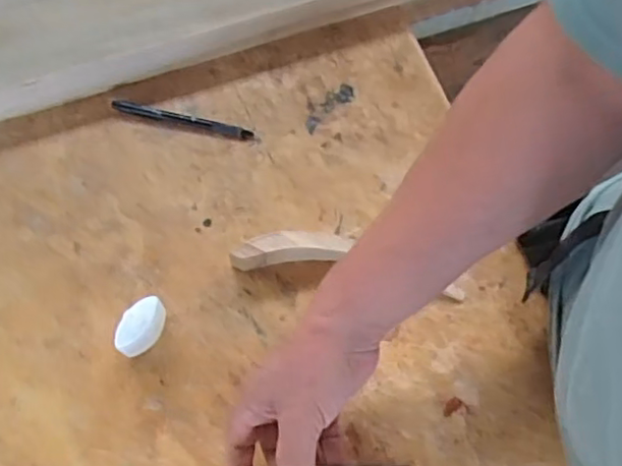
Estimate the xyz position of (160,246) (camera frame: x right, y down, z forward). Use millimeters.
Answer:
(-138, 13, 589)

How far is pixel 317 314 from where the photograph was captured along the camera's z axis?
0.425 metres

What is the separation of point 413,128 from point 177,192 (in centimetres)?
23.7

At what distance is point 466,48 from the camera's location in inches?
64.08

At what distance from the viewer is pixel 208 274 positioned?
1.908 ft

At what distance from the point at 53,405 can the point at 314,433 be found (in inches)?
9.82

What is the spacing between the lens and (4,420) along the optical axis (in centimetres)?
53.4

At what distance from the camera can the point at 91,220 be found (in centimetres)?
59.3

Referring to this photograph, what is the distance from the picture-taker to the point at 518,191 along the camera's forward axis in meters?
0.376

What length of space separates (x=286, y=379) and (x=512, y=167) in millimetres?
193

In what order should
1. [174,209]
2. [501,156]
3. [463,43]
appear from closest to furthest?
[501,156] → [174,209] → [463,43]

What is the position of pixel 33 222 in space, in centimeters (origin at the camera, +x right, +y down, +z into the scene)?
(-25.8, -1.0, 59.2)

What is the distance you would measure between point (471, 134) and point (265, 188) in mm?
274

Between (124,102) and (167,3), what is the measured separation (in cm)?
10.5

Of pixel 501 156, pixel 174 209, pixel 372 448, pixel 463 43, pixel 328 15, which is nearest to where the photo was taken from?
pixel 501 156

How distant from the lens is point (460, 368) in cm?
57.0

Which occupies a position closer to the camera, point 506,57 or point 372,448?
point 506,57

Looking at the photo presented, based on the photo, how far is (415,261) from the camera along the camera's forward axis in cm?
40.5

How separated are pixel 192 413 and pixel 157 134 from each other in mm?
266

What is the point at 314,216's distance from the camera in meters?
0.611

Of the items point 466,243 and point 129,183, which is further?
point 129,183

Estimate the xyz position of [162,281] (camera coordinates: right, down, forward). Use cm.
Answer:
(-13.4, 4.3, 57.9)
